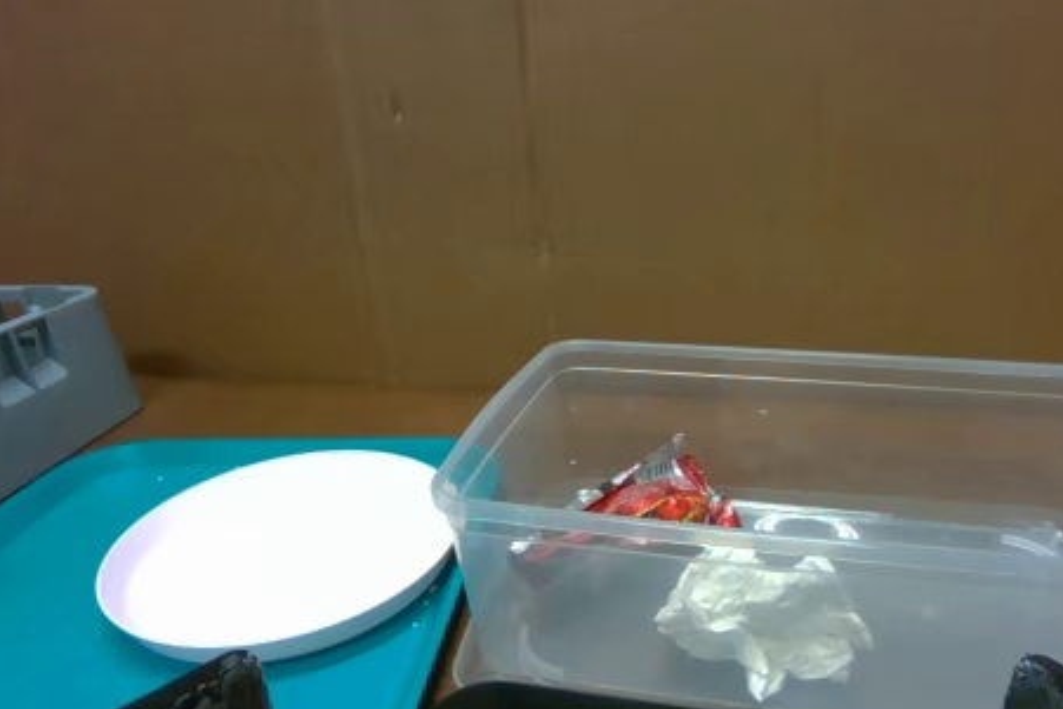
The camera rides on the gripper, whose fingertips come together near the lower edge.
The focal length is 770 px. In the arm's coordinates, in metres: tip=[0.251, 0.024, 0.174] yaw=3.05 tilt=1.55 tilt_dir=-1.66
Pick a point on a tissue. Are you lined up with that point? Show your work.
Tissue: pixel (769, 618)
Spot straight below the gripper: below the image
Gap right in the image ≈ 0.049 m
Gap up in the image ≈ 0.162 m
Image right, in the arm's axes = (cos(yaw), sin(yaw)) = (cos(3.05), sin(3.05)) = (-0.996, 0.091)
Image up, in the arm's axes = (-sin(yaw), cos(yaw)) = (-0.091, -0.996)
Move = gap right · image right + gap up · image up = 0.049 · (-0.996, 0.091) + 0.162 · (-0.091, -0.996) = (-0.064, -0.157) m
New position = tip + move = (0.251, 0.024) + (-0.064, -0.157) = (0.187, -0.133) m
Distance to move = √((-0.064)² + (-0.157)²) = 0.170 m
Lined up (within 0.02 m)? 0.170 ≥ 0.02, so no
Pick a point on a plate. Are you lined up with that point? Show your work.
Plate: pixel (274, 552)
Spot straight below the gripper: below the image
Gap right in the image ≈ -0.208 m
Gap up in the image ≈ 0.282 m
Image right, in the arm's axes = (cos(yaw), sin(yaw)) = (cos(3.05), sin(3.05)) = (-0.996, 0.091)
Image up, in the arm's axes = (-sin(yaw), cos(yaw)) = (-0.091, -0.996)
Move = gap right · image right + gap up · image up = -0.208 · (-0.996, 0.091) + 0.282 · (-0.091, -0.996) = (0.182, -0.300) m
New position = tip + move = (0.251, 0.024) + (0.182, -0.300) = (0.433, -0.276) m
Distance to move = √(0.182² + (-0.300)²) = 0.351 m
Lined up (within 0.02 m)? 0.351 ≥ 0.02, so no
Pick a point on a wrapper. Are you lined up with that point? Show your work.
Wrapper: pixel (651, 486)
Spot straight below the gripper: below the image
Gap right in the image ≈ 0.006 m
Gap up in the image ≈ 0.287 m
Image right, in the arm's axes = (cos(yaw), sin(yaw)) = (cos(3.05), sin(3.05)) = (-0.996, 0.091)
Image up, in the arm's axes = (-sin(yaw), cos(yaw)) = (-0.091, -0.996)
Move = gap right · image right + gap up · image up = 0.006 · (-0.996, 0.091) + 0.287 · (-0.091, -0.996) = (-0.032, -0.285) m
New position = tip + move = (0.251, 0.024) + (-0.032, -0.285) = (0.219, -0.261) m
Distance to move = √((-0.032)² + (-0.285)²) = 0.287 m
Lined up (within 0.02 m)? 0.287 ≥ 0.02, so no
